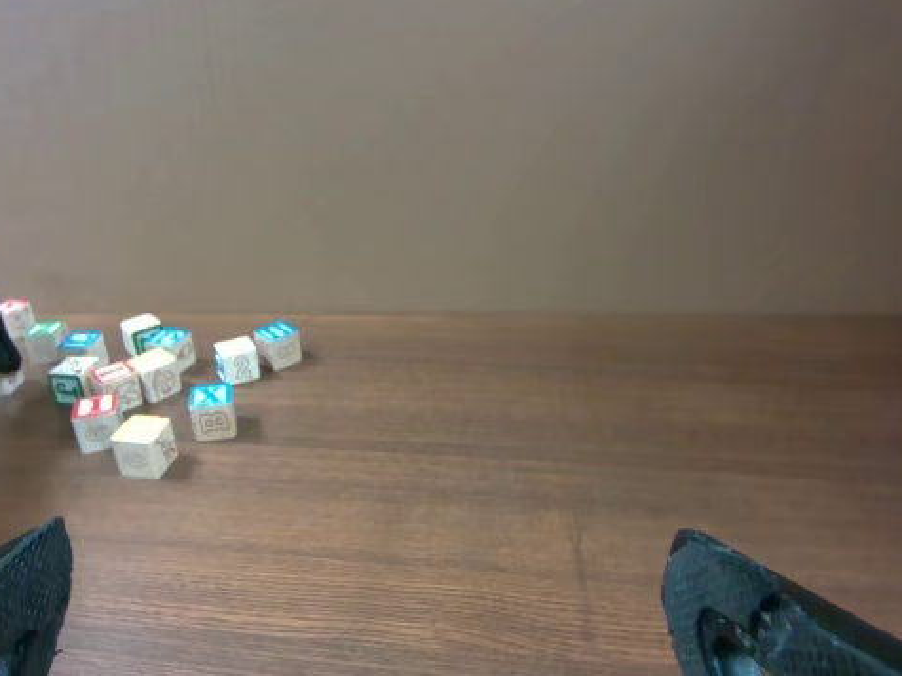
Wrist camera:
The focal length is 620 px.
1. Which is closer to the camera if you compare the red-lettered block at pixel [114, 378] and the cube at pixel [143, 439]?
Going with the cube.
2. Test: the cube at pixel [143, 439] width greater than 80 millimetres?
No
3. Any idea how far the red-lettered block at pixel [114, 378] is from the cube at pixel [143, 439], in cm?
Roughly 9.6 centimetres in a straight line.
